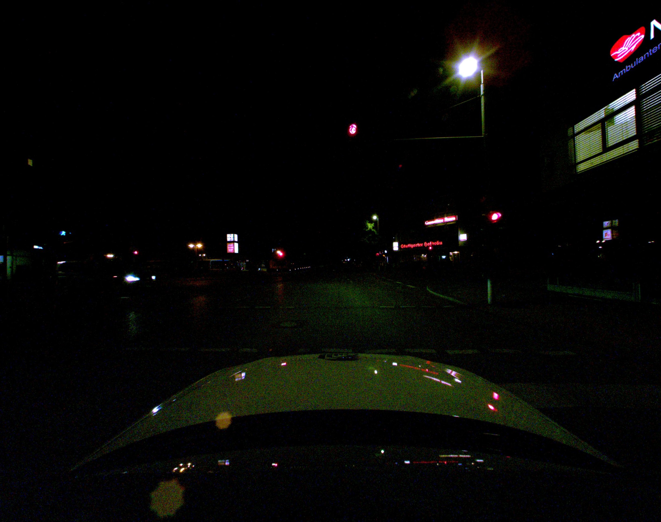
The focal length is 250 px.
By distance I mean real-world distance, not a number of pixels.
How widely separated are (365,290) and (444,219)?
26.0m

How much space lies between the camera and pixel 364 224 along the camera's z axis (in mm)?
38078

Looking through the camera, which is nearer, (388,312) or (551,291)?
(388,312)

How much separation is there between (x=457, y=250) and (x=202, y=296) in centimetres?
3364

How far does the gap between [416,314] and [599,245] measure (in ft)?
45.8

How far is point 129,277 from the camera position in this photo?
541 inches

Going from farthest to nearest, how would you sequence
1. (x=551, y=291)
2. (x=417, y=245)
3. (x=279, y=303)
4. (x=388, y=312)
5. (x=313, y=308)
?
(x=417, y=245) → (x=551, y=291) → (x=279, y=303) → (x=313, y=308) → (x=388, y=312)

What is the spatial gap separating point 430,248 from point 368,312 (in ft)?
84.1

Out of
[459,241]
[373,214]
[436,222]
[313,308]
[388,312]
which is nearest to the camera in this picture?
[388,312]

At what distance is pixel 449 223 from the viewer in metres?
33.9

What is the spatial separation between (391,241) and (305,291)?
39471 millimetres

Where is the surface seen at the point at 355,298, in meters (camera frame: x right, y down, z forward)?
(0.86, 1.59, 10.31)

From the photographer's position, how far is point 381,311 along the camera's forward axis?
7397mm

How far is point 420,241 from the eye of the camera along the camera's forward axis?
3748cm

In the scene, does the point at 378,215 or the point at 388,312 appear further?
the point at 378,215

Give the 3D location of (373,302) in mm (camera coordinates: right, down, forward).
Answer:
(1424, 1564, 9218)

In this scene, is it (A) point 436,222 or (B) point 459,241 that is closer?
(B) point 459,241

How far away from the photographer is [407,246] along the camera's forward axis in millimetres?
39081

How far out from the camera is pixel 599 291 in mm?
8346

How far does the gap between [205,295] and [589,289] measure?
52.2 feet

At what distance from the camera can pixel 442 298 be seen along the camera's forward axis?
10.0 m

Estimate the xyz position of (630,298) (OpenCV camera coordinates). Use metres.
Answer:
(8.85, 1.15, 7.40)

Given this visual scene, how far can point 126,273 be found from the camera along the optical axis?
1376 centimetres
